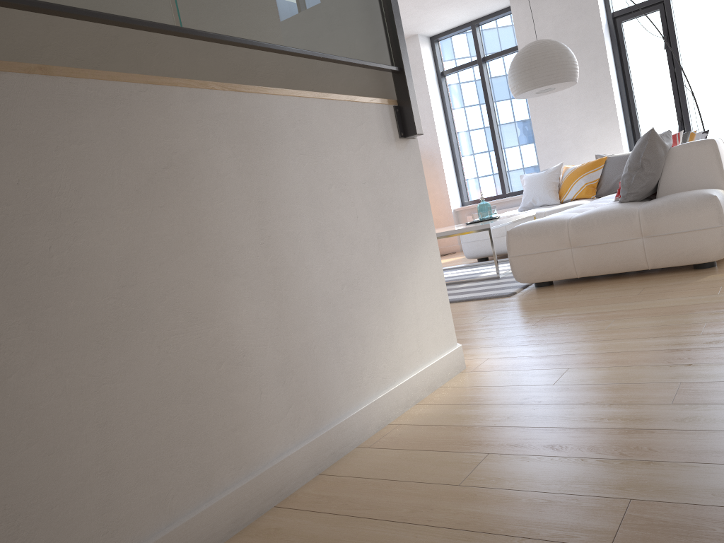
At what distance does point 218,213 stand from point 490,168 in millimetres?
7602

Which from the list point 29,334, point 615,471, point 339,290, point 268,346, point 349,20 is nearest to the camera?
point 29,334

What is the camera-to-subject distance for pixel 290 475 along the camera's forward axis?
5.23 ft

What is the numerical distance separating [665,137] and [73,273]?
388cm

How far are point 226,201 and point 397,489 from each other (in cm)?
81

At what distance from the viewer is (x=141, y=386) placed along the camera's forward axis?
1.29 meters

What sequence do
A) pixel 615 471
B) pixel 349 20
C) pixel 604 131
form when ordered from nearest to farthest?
pixel 615 471 → pixel 349 20 → pixel 604 131

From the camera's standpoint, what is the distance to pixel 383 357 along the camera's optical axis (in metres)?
2.03

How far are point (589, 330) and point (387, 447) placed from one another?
1.28 meters

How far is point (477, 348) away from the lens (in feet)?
9.04

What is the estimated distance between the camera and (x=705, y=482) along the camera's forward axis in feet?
4.04

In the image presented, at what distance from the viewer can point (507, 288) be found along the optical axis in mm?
4238

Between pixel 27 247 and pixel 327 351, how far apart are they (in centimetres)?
87

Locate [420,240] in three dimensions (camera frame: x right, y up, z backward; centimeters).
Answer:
(22, 12, -232)

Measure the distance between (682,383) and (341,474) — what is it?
3.32 feet

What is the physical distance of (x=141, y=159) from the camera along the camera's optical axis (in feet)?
4.47

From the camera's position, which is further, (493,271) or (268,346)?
(493,271)

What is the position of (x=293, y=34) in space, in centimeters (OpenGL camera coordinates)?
(-20, 68, -180)

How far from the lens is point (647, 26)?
7.35 metres

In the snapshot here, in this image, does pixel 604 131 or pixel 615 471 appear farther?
pixel 604 131

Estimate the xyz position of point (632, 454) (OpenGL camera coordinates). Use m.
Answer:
(0.61, -0.41, -1.42)

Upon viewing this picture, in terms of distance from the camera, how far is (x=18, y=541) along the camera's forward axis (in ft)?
3.49

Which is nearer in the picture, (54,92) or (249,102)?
(54,92)
